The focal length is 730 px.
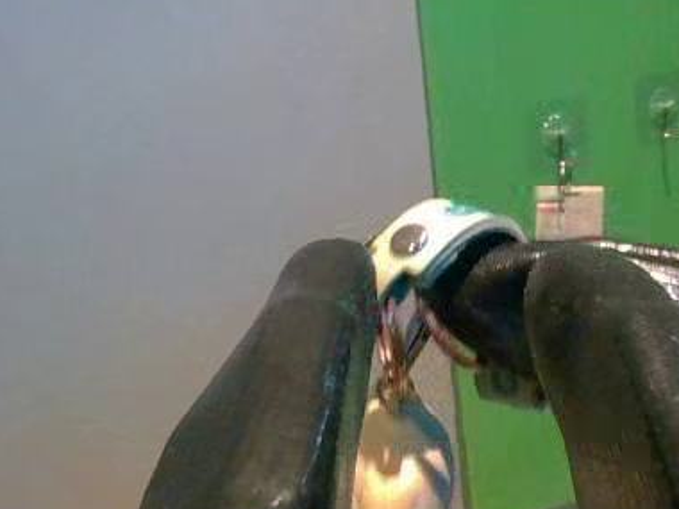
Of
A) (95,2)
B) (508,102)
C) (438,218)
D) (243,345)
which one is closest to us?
(243,345)

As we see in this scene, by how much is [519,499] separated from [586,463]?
0.500 m

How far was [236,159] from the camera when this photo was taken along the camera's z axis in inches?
16.78

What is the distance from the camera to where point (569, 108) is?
1.572ft

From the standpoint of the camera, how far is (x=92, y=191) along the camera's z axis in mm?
408

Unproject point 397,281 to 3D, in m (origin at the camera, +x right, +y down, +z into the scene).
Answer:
(0.010, 0.005, 0.125)

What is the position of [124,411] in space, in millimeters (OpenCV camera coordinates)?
(-126, 92, 446)

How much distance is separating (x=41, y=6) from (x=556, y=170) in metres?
0.327

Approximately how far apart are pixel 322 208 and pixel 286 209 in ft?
0.072

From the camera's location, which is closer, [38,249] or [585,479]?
[585,479]

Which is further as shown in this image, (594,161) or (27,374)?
(594,161)

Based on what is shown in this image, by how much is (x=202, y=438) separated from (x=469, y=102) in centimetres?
41.8

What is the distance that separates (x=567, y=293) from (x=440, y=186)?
38.1 centimetres

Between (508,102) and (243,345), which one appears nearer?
(243,345)

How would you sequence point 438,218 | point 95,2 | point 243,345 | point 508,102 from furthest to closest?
point 508,102 → point 95,2 → point 438,218 → point 243,345

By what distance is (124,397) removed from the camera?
0.443m

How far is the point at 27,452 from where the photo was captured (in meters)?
0.435

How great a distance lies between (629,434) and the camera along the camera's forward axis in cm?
6.8

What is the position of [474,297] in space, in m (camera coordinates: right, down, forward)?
(0.024, 0.007, 0.126)

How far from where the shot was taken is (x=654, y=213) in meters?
0.519

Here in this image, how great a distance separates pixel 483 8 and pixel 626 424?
418 millimetres

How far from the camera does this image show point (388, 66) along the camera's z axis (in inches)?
17.18

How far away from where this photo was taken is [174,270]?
0.433 meters
